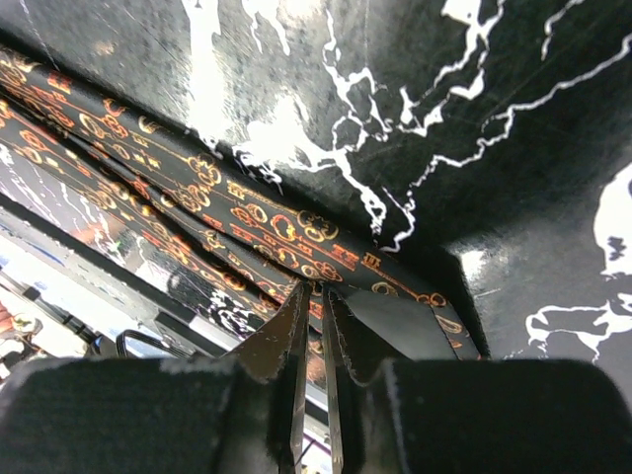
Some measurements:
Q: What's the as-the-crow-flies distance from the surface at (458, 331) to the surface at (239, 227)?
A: around 8.1cm
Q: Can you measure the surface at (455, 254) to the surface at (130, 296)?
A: around 32.9cm
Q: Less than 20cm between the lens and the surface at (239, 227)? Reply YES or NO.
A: YES
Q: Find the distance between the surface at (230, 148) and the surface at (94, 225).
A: around 17.8cm
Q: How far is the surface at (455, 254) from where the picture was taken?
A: around 10.0cm
